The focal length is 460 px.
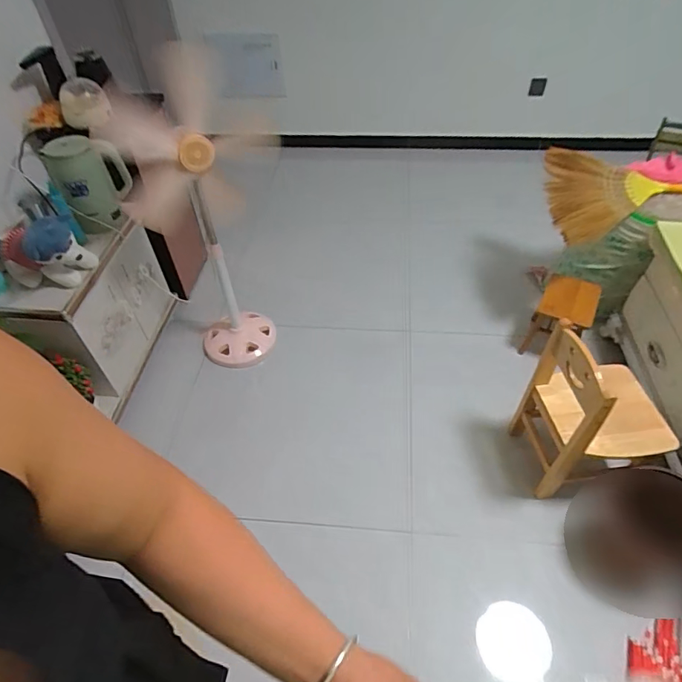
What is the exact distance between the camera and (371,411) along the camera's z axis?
1.785 m

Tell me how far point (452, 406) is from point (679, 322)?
2.428ft

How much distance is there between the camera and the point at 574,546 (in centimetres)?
125.3

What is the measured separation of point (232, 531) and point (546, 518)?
1.206 metres

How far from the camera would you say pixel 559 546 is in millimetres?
1279

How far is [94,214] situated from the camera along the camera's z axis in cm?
139.6

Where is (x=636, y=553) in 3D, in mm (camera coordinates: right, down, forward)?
(715, 515, 1123)

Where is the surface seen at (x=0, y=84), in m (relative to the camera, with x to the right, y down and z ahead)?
(-1.032, -0.777, 1.405)

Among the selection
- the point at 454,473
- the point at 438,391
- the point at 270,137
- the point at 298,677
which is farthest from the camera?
the point at 270,137

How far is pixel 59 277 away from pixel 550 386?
143.4 centimetres

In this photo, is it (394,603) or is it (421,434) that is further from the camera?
(421,434)

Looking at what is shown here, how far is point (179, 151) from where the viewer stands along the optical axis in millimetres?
1154

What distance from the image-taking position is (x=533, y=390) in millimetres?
1324

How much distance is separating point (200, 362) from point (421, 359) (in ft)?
2.912

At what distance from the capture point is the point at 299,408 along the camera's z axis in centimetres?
186.8

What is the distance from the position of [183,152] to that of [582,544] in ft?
4.773

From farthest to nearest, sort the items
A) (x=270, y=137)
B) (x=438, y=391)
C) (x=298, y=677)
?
(x=270, y=137) > (x=438, y=391) > (x=298, y=677)

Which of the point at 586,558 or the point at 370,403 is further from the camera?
the point at 370,403

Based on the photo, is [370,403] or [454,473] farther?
[370,403]

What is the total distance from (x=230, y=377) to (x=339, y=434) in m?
0.523

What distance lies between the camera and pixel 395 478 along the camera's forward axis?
1.676m

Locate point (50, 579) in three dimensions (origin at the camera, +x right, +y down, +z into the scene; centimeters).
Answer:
(-17.3, 14.2, 27.5)

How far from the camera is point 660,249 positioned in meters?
1.522
